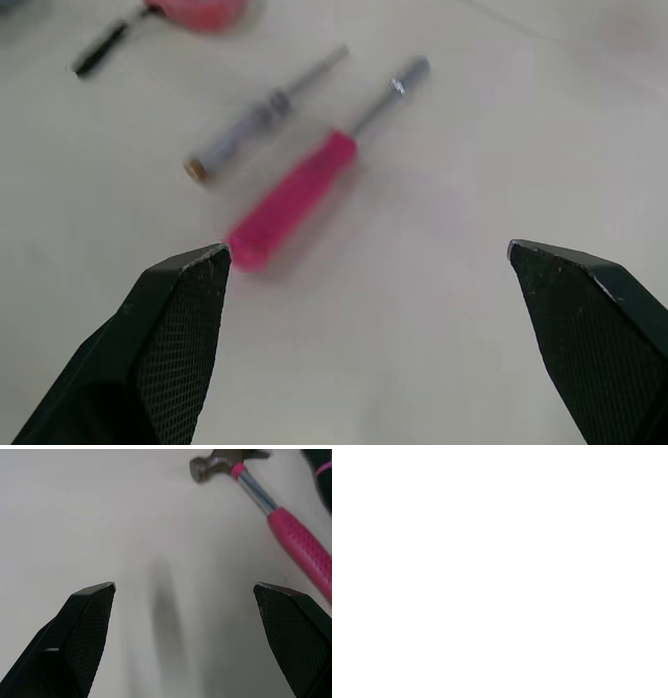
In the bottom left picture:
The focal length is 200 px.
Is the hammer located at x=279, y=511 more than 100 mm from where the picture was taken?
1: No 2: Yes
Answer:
2
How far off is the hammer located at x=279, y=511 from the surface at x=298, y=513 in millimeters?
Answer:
21 mm.
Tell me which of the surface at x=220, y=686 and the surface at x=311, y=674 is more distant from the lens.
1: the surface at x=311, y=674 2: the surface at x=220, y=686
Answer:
2
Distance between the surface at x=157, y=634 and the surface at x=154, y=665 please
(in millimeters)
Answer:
19 mm.
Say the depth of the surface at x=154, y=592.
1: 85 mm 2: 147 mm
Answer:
2
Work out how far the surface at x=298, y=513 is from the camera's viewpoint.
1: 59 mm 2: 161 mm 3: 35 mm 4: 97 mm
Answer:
2
